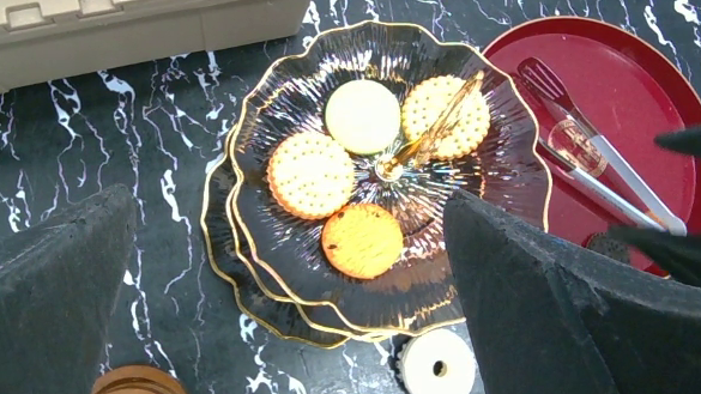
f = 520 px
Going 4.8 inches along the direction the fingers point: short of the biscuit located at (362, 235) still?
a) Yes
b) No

b) No

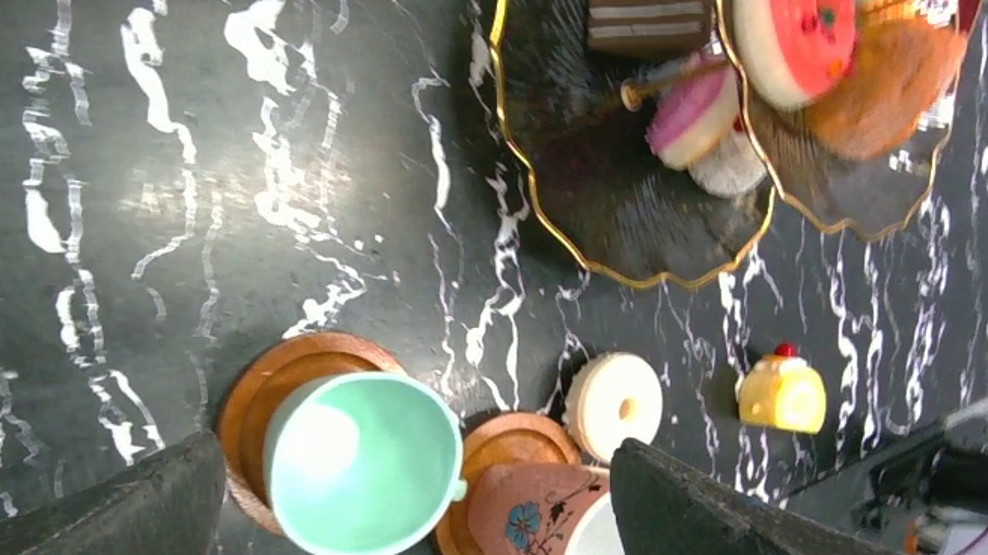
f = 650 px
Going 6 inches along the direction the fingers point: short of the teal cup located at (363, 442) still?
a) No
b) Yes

a) No

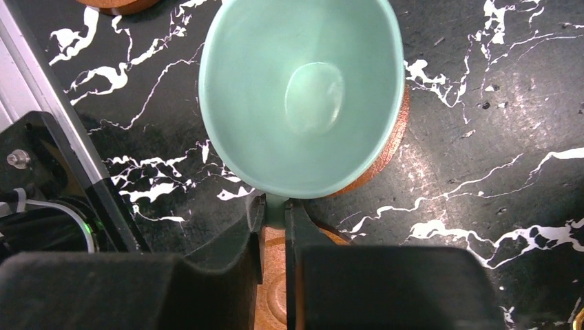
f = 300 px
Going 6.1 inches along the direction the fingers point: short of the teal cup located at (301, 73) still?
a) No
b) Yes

a) No

